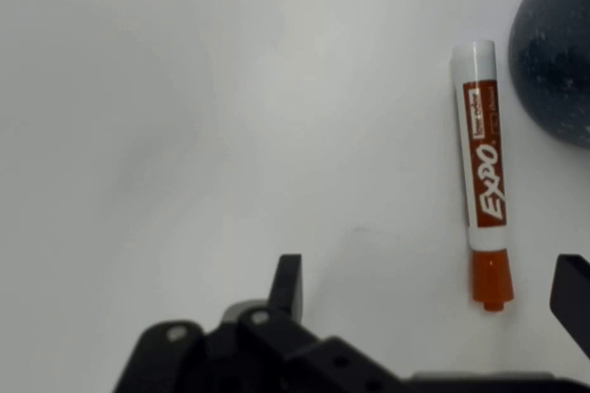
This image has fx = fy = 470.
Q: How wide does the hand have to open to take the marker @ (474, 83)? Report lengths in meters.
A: roughly 0.017 meters
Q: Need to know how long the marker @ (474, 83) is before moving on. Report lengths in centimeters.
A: close to 12.5 centimeters
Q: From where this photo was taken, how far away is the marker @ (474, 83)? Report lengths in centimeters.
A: It's 21.0 centimeters away.
